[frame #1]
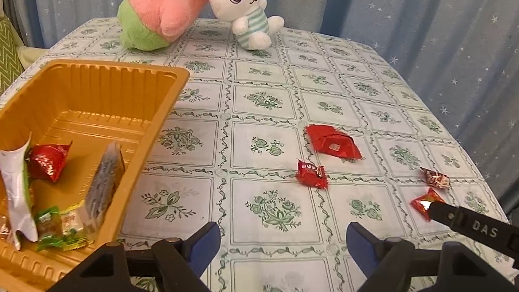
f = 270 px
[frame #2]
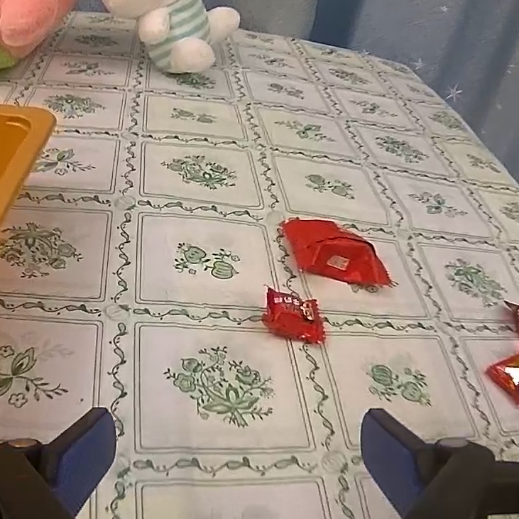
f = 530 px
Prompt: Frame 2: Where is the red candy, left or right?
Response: right

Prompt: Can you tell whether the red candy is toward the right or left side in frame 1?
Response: right

